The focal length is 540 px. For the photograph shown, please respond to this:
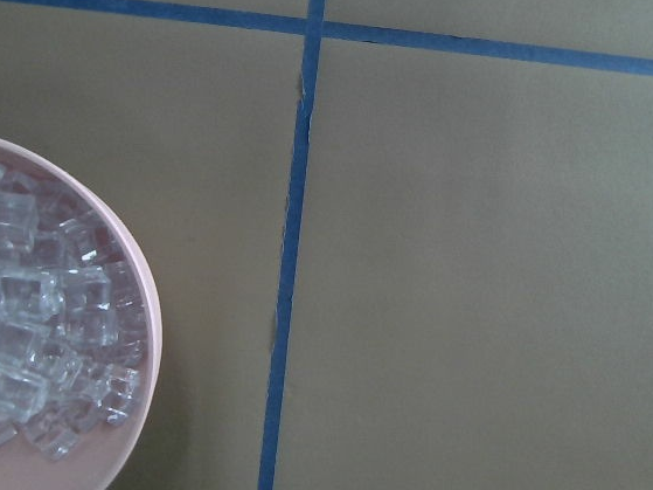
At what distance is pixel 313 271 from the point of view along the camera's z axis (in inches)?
13.61

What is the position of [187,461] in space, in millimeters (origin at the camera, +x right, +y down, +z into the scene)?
(-90, 140, 351)

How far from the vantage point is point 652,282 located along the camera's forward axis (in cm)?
34.9

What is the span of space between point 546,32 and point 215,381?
30.6cm

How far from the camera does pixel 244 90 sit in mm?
338

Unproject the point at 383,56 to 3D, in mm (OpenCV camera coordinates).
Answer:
(36, -118, 338)

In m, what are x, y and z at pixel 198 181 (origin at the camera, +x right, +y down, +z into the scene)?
(-0.081, -0.040, 0.341)

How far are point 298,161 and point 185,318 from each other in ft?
0.404

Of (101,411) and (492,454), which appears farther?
(492,454)

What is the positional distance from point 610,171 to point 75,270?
1.067 ft

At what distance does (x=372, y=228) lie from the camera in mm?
345

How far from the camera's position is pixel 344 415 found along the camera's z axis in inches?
13.82

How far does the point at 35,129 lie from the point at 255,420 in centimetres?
23.0

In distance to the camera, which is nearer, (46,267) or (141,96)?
(46,267)

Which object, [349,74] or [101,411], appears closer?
[101,411]

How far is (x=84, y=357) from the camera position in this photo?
293mm

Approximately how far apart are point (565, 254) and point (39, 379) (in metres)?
0.319

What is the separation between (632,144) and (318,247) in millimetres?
212

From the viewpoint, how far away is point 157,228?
34.2 centimetres

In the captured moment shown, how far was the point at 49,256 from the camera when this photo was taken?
284 mm

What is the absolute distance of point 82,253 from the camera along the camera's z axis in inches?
11.29
